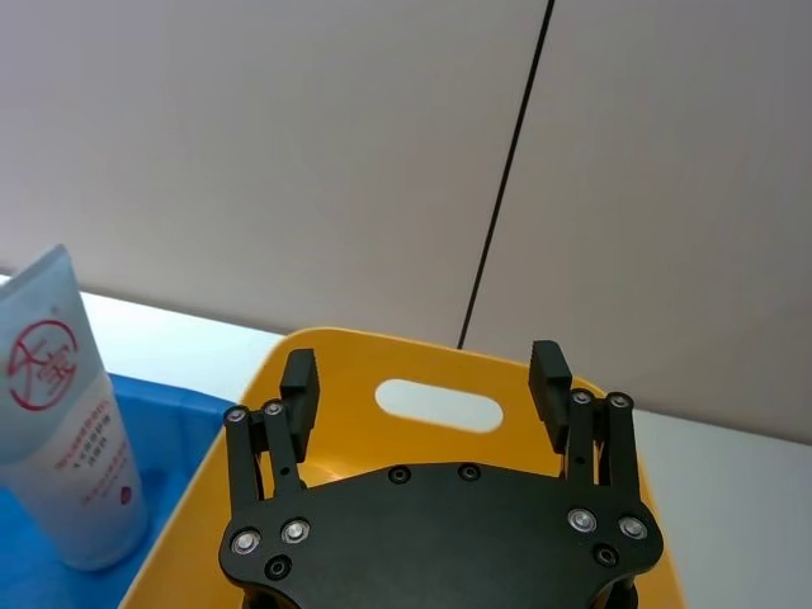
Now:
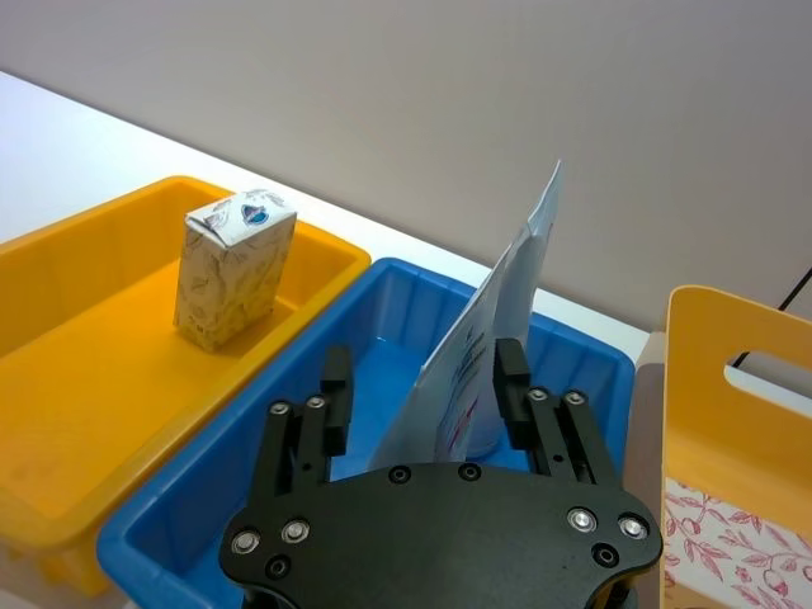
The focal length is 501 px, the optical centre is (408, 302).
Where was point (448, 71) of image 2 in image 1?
[63, 106]
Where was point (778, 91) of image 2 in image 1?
[378, 99]
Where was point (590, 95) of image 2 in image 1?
[215, 118]
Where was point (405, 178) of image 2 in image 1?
[72, 225]
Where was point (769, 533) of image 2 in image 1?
hidden
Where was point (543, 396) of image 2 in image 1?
on the gripper
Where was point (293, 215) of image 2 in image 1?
out of view
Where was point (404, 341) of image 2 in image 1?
hidden
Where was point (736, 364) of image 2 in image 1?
hidden
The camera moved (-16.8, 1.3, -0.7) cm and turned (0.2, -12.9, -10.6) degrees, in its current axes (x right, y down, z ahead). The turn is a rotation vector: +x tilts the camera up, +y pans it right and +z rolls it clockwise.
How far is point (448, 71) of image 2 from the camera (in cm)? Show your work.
Same point in image 1: (63, 106)
Lens distortion: small
Without the rotation = (63, 106) rotated by (-0.2, 12.9, 10.6) degrees = (244, 85)
Shift in x = 244 - 448 = -204 px
Pixels from centre = 244 - 408 = -164 px
Depth = (focal length × move right - pixels from centre × move ahead) / shift = (501 × (-16.8) - (-164) × (-0.7)) / (-204) = (-8416.8 - 114.8) / (-204) = -8531.6 / (-204) = 41.8 cm
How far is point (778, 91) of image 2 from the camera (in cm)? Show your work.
Same point in image 1: (378, 99)
Lens distortion: small
Without the rotation = (378, 99) rotated by (-0.2, 12.9, 10.6) degrees = (530, 105)
Shift in x = 530 - 778 = -248 px
Pixels from centre = 530 - 408 = 122 px
Depth = (focal length × move right - pixels from centre × move ahead) / shift = (501 × (-16.8) - 122 × (-0.7)) / (-248) = (-8416.8 - (-85.4)) / (-248) = -8331.4 / (-248) = 33.6 cm
